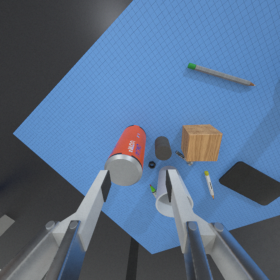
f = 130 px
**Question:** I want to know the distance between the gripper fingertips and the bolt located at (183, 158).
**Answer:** 7.5 in.

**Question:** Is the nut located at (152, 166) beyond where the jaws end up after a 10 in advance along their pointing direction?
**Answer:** No.

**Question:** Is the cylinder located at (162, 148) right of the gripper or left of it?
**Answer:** Right.

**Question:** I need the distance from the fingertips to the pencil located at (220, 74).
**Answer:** 9.0 in.

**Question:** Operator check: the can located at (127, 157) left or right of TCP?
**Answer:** Left.

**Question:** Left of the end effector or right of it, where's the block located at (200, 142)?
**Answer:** Right.

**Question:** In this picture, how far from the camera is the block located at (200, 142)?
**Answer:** 9.1 in.

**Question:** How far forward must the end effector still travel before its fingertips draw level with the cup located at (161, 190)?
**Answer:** 3.2 in.

